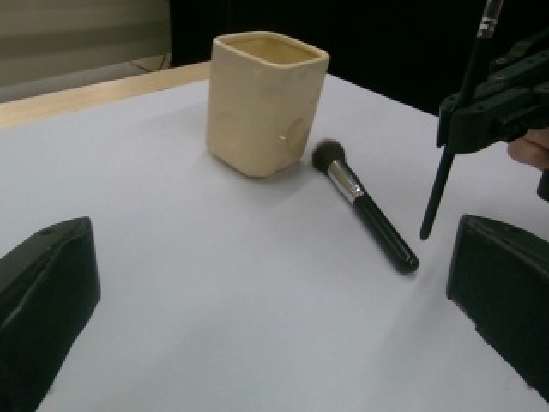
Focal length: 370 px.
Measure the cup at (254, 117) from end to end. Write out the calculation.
True size ≈ 13.4 cm
Endpoints: (241, 172), (275, 34)
Size in the image = √((275 - 241)² + (172 - 34)²) = 142 px
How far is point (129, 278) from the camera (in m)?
0.24
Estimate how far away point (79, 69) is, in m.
1.51
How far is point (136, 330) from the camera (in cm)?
21.3
